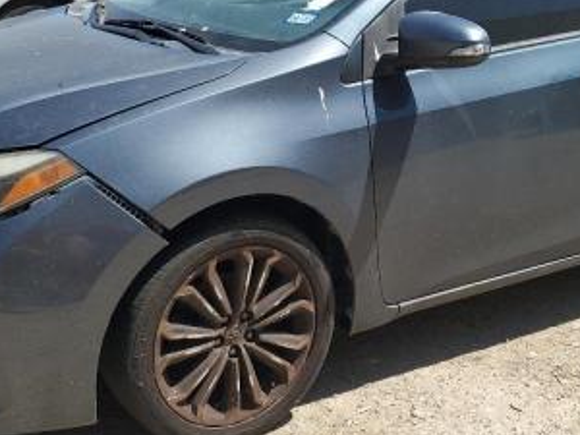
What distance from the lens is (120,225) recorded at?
2.63 metres

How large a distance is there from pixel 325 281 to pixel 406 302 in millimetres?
366

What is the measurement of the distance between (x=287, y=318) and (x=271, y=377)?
20 cm

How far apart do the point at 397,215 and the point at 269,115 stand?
0.56m

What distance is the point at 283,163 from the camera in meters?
2.84

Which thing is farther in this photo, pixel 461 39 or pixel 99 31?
pixel 99 31

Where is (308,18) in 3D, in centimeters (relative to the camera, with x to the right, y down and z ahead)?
(6, -65, 316)

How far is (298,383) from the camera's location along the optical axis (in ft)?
10.3

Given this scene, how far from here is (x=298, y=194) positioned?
290 centimetres

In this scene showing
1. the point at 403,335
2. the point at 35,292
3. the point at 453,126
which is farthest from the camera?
the point at 403,335

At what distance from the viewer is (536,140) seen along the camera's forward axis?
10.9ft

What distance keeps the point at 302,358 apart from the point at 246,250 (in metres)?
0.45

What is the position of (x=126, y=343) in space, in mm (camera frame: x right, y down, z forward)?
(-448, 343, 2760)

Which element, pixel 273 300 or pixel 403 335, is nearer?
pixel 273 300

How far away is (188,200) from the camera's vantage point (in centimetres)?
270

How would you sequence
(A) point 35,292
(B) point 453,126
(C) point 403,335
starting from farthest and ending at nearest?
(C) point 403,335, (B) point 453,126, (A) point 35,292

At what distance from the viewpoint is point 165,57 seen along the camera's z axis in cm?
304

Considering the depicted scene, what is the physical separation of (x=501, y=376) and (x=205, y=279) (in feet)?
4.12

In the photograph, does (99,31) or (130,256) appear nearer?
(130,256)

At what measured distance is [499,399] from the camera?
337 centimetres

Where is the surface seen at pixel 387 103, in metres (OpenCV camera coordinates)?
(0.31, -0.36, 3.05)

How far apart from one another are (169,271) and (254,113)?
0.51 m

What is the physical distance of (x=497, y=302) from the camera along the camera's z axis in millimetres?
4132
